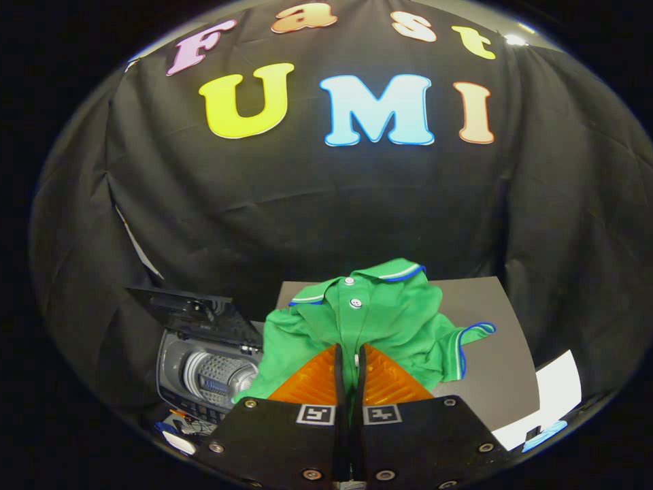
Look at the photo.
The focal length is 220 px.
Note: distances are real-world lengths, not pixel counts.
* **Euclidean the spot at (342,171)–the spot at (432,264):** 25.4 inches
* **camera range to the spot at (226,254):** 34.3 inches
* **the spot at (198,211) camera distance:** 29.2 inches
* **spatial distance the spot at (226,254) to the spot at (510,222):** 47.5 inches
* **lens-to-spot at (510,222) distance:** 27.4 inches
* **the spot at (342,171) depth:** 27.9 inches
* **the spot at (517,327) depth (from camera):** 9.0 inches
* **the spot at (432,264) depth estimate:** 38.0 inches
